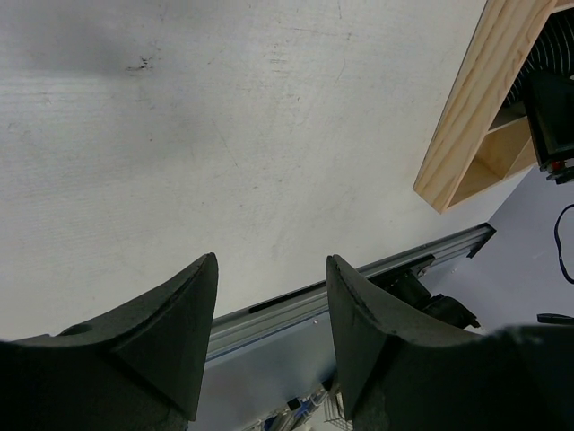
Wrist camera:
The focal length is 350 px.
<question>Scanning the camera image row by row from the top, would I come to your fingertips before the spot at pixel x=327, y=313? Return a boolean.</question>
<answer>True.</answer>
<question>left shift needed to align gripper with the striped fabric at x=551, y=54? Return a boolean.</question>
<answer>false</answer>
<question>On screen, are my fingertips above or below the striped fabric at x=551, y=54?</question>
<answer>In the camera image, the fingertips are below the striped fabric at x=551, y=54.</answer>
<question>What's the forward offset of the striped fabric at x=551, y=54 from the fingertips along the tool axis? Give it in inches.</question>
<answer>The striped fabric at x=551, y=54: 8.9 inches.</answer>
